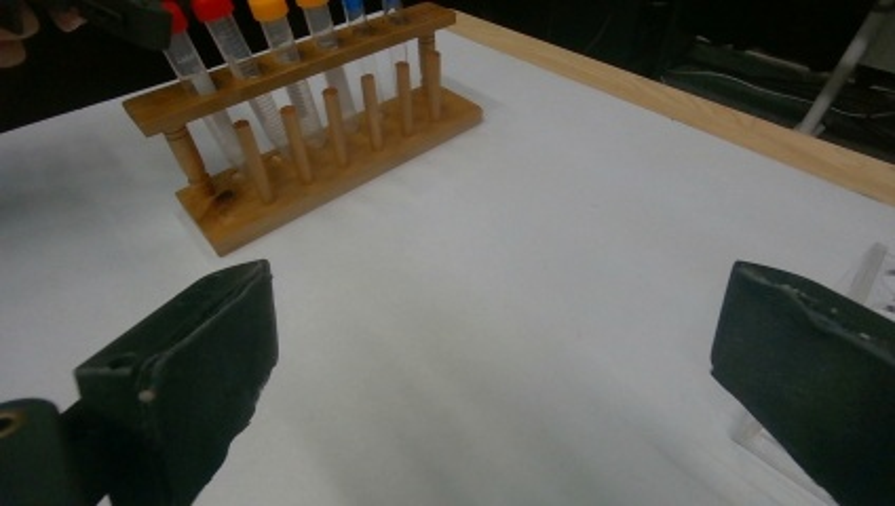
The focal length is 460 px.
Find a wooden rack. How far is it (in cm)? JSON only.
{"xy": [241, 203], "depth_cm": 31.0}
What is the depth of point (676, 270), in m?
0.282
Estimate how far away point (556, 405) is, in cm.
22.4
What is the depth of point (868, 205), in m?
0.320
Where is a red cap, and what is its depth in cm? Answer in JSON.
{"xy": [182, 24], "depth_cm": 24.8}
